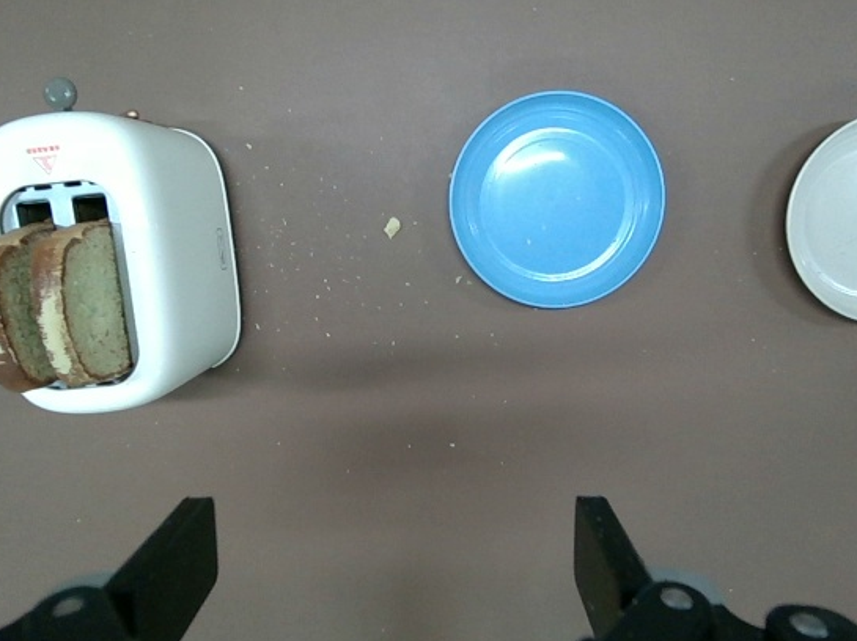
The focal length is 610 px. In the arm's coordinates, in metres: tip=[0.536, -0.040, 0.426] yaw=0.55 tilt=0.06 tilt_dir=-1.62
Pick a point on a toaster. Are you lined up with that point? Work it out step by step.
Toaster: at (69, 167)
Spot straight below the gripper: (441, 280)
Gap right in the image ≈ -0.259 m
Gap up in the image ≈ 0.107 m
Image right, in the arm's axes = (cos(yaw), sin(yaw)) = (cos(0.55), sin(0.55)) = (0.853, 0.523)
Image up, in the arm's axes = (-sin(yaw), cos(yaw)) = (-0.523, 0.853)
Move = gap right × image right + gap up × image up = -0.259 × (0.853, 0.523) + 0.107 × (-0.523, 0.853) = (-0.277, -0.044) m
Target = tip + move = (0.536, -0.040) + (-0.277, -0.044) = (0.259, -0.084) m
Distance to move = √((-0.277)² + (-0.044)²) = 0.280 m
Lined up (within 0.02 m)? 0.280 ≥ 0.02, so no
